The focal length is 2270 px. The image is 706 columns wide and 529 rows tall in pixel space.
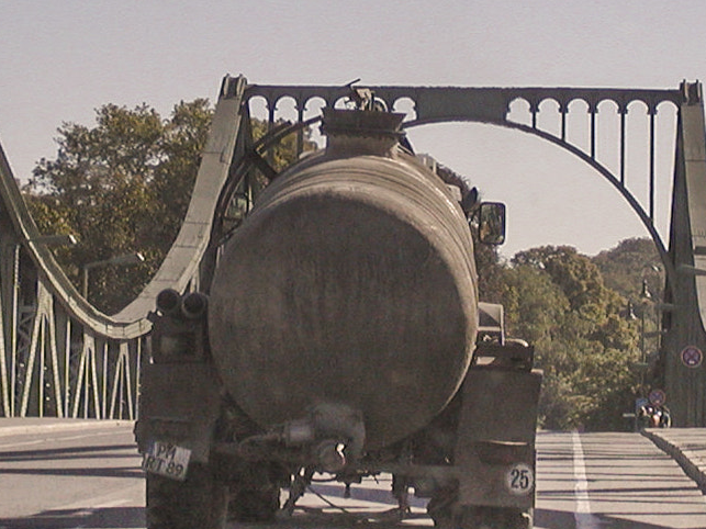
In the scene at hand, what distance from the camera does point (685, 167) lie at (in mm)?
68327

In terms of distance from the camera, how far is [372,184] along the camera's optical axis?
51.0ft

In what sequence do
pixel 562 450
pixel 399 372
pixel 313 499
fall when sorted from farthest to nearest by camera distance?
pixel 562 450, pixel 313 499, pixel 399 372

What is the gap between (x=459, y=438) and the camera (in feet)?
50.2

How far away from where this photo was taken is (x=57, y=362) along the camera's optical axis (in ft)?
176

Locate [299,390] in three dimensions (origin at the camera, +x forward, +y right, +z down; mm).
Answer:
(14995, -354, 822)

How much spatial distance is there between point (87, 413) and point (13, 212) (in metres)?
15.9

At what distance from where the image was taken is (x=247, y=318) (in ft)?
49.4

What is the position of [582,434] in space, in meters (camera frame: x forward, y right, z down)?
(55.03, 5.47, 4.03)

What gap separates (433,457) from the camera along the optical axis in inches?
615

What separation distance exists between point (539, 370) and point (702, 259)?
48.7 metres

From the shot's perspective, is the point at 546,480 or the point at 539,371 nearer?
the point at 539,371

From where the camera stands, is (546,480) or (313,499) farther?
(546,480)

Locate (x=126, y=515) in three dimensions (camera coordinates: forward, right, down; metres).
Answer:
(19.13, -1.89, 2.10)

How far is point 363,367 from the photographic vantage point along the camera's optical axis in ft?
48.8

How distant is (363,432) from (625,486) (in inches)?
451

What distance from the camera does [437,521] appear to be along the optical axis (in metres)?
17.8

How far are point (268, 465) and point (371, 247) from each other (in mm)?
2103

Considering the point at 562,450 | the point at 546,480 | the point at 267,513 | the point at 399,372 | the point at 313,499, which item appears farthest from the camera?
the point at 562,450

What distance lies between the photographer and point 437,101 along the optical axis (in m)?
73.0

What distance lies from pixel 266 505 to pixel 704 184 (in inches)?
1999

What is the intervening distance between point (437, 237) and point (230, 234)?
1821 mm

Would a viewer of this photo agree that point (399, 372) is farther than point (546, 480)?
No
